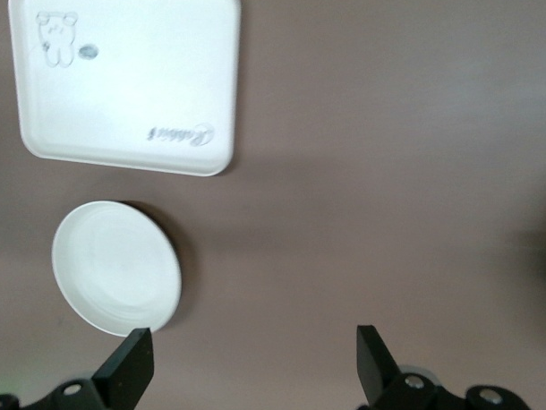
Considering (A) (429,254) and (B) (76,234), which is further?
(B) (76,234)

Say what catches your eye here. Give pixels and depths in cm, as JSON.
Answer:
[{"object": "tray", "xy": [123, 81], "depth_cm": 43.0}, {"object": "plate", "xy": [115, 269], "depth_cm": 50.0}]

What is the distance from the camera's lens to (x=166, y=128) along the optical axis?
0.432 metres

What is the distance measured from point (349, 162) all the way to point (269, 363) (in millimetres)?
297

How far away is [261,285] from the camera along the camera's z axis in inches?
18.08

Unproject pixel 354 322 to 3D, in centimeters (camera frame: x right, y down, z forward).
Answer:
(10.4, 15.1, 44.0)

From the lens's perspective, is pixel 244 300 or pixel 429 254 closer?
pixel 429 254

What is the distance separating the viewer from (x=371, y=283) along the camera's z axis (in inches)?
16.76

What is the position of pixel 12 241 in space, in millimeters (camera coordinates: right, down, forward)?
(-403, 56, 535)

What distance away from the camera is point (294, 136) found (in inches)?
16.11

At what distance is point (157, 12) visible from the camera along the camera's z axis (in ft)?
1.330

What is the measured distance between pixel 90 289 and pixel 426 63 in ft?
1.763

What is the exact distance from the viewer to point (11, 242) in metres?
0.536

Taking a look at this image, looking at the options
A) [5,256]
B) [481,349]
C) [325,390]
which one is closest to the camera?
[481,349]

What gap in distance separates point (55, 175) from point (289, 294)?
366mm

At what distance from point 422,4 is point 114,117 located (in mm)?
380

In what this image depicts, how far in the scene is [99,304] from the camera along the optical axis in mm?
518

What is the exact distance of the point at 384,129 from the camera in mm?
385
